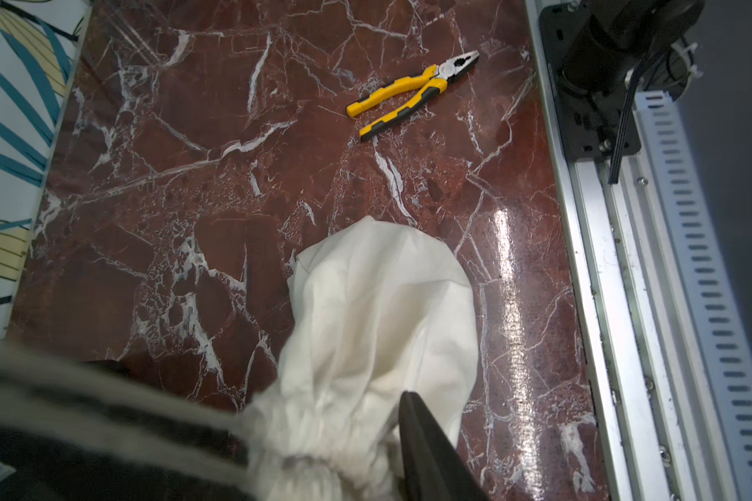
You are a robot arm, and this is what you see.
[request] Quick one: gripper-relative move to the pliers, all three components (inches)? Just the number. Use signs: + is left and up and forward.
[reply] -4.4, +3.5, +13.7
